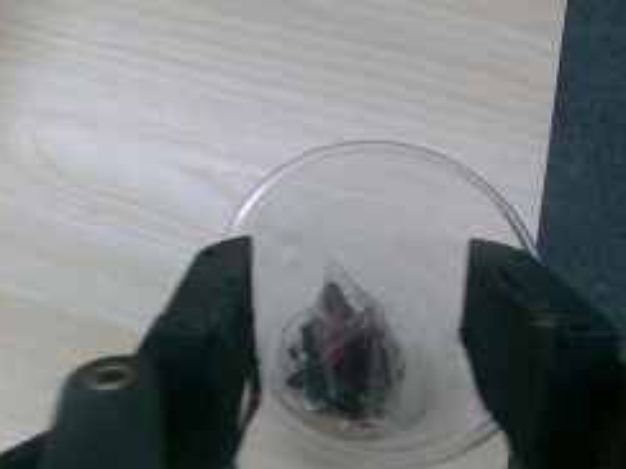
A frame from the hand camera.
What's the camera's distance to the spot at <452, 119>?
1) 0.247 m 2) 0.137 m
1)
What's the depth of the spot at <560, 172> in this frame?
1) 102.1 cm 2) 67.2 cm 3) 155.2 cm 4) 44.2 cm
1)
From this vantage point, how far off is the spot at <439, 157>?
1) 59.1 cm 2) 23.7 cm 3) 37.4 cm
2)
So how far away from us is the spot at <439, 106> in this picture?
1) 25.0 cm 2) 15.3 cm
1)
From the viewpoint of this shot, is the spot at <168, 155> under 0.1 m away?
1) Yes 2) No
2)
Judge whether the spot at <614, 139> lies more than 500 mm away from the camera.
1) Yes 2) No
1)
